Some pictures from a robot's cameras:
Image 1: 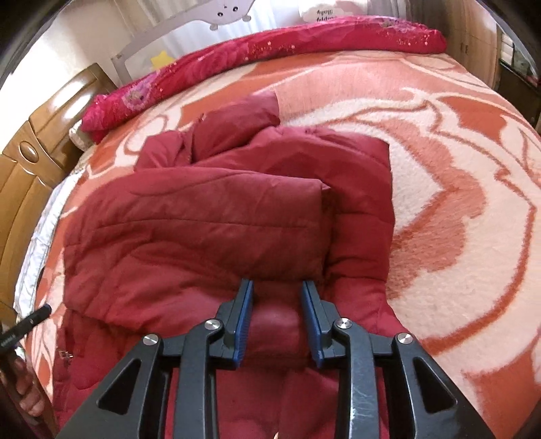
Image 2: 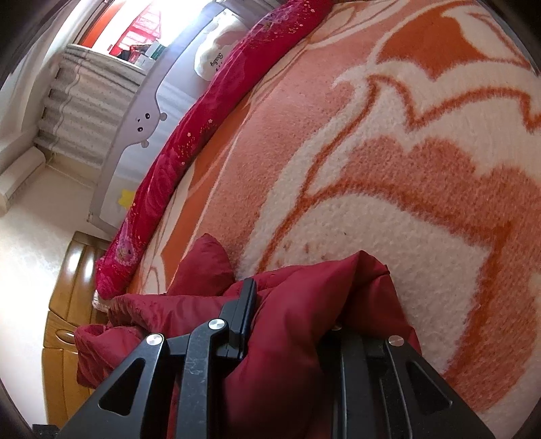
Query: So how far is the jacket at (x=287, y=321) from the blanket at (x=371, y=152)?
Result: ~15.5 cm
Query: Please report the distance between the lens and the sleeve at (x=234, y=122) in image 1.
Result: ~23.3 cm
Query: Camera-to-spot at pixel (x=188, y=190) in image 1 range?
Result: ~12.8 cm
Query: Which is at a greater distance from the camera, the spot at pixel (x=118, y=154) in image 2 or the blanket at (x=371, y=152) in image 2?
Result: the spot at pixel (x=118, y=154) in image 2
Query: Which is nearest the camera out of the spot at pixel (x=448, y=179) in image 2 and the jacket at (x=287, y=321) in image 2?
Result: the jacket at (x=287, y=321) in image 2
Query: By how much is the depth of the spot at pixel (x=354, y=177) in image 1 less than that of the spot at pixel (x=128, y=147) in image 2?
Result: 85.2 cm
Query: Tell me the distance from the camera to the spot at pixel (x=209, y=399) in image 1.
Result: ~4.4 cm
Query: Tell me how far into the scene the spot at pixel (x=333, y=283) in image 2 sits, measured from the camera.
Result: ~8.8 cm
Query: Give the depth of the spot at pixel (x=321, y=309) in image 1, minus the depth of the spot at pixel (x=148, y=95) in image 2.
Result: -73.9 cm
